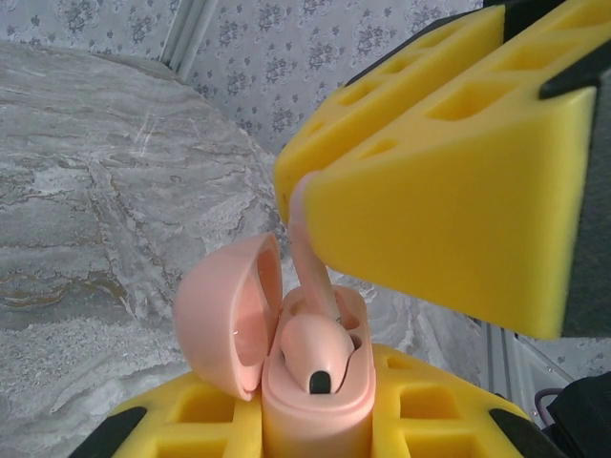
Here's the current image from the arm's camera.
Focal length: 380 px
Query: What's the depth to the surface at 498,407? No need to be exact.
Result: 6 cm.
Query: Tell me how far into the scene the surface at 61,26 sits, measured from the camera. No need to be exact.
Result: 52 cm.
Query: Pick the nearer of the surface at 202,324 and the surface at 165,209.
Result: The surface at 202,324.
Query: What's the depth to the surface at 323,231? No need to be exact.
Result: 6 cm.
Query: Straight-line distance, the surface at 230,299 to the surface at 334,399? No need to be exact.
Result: 2 cm.
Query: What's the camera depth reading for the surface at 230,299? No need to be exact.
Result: 6 cm.
